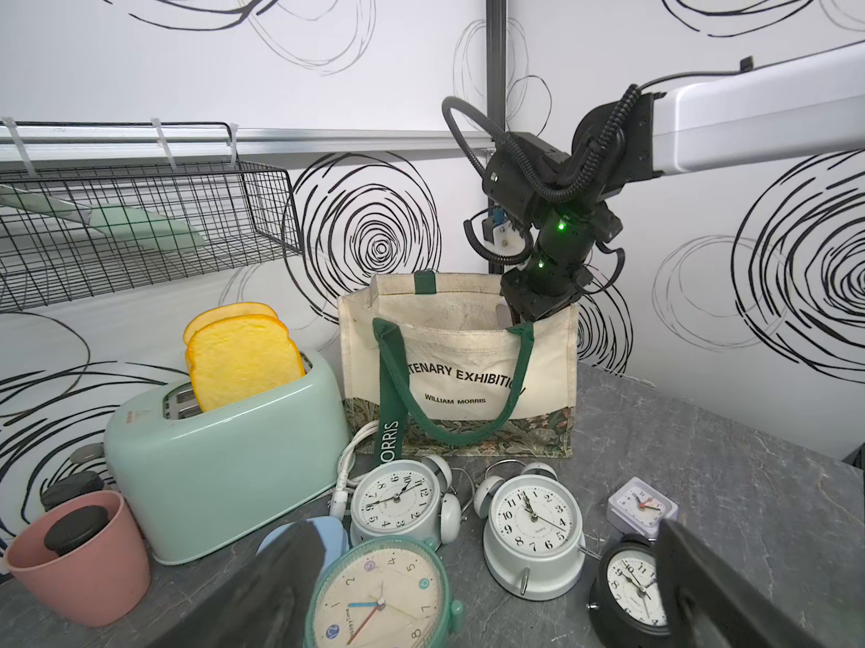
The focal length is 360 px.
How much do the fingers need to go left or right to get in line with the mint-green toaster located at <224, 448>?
Probably 28.0 cm to the left.
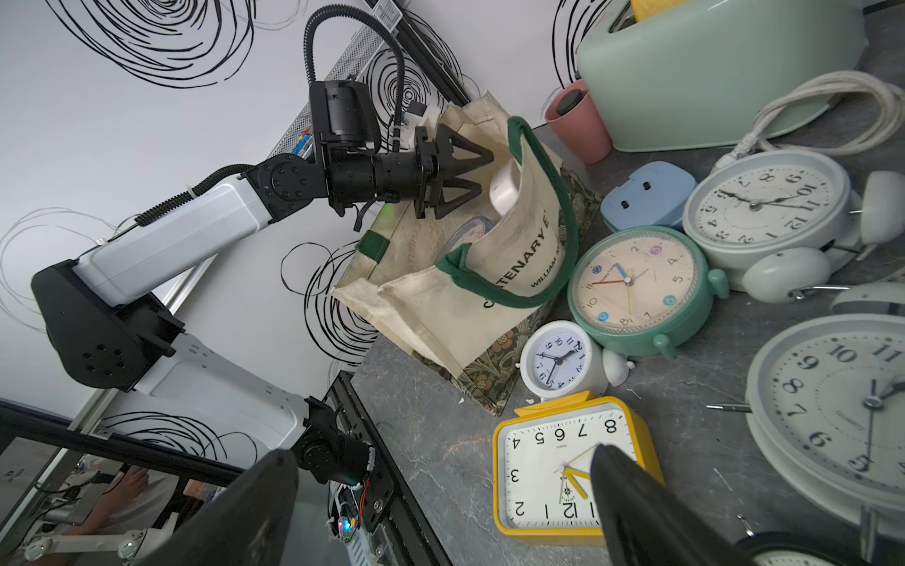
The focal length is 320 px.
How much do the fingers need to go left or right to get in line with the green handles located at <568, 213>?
Probably 13.8 cm to the right.
